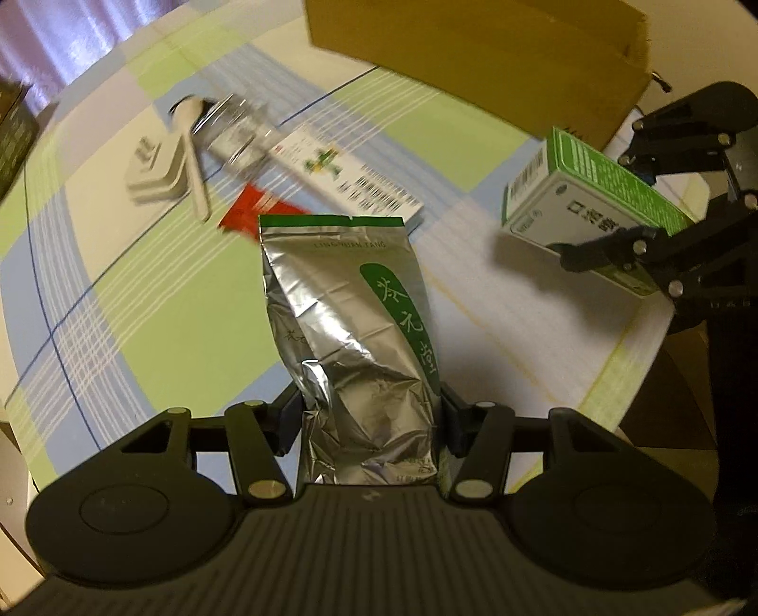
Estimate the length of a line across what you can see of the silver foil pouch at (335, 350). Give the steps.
Physical span ≈ 5.8 cm
Opposite edges: (282, 358), (431, 336)
Span in the image = √((431 − 282)² + (358 − 336)²) = 151 px
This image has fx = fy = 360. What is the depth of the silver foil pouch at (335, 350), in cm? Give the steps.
Distance = focal length × physical span ÷ span in the image = 360 × 5.8 ÷ 151 = 13.8 cm
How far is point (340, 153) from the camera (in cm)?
25.1
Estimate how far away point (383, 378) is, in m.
0.121
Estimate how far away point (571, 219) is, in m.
0.145
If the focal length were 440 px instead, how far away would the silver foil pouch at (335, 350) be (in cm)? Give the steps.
Distance = focal length × physical span ÷ span in the image = 440 × 5.8 ÷ 151 = 16.9 cm
